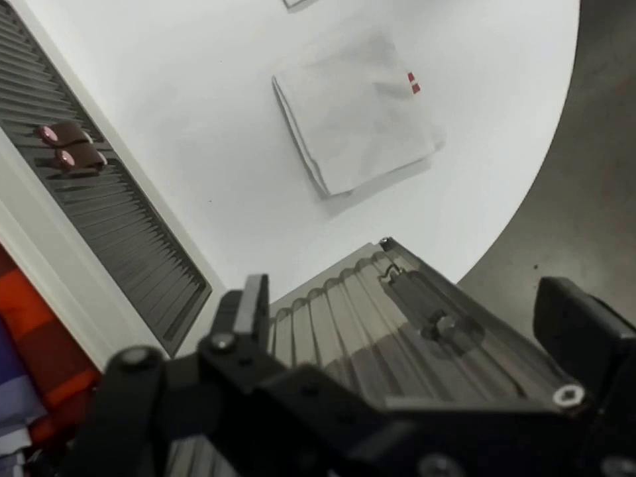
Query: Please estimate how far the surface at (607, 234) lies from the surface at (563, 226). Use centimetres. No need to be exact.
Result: 14
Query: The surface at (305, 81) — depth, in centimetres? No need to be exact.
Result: 59
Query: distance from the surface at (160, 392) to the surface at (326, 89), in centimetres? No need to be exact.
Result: 53
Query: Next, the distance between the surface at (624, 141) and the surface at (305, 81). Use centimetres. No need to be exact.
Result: 124
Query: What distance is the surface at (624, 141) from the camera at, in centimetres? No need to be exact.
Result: 143
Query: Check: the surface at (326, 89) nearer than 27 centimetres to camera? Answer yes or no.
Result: no
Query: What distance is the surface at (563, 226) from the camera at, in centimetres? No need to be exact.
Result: 147
